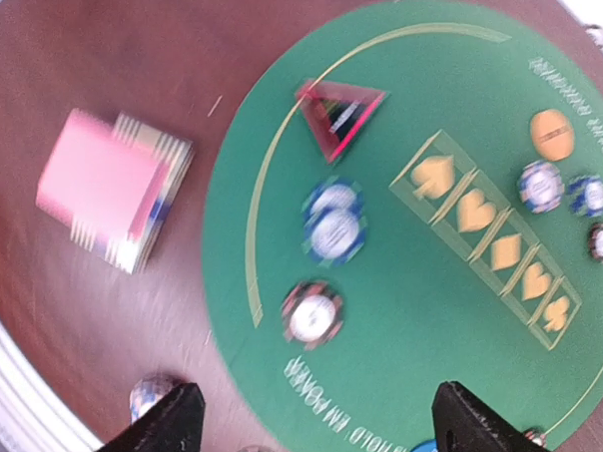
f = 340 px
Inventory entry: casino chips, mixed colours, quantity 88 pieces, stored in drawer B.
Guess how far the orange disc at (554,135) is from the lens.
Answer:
around 25.2 cm
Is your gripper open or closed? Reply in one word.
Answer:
Open
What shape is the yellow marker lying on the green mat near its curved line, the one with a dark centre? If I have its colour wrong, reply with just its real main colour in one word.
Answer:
Red
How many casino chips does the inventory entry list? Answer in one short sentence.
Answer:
The entry lists 88 pieces.
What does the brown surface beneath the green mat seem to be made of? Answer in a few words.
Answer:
Dark reddish-brown wood
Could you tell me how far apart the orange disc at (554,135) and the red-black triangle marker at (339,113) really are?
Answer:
around 21.4 cm
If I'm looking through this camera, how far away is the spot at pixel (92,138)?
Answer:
around 20.4 cm
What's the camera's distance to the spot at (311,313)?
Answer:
around 22.7 cm
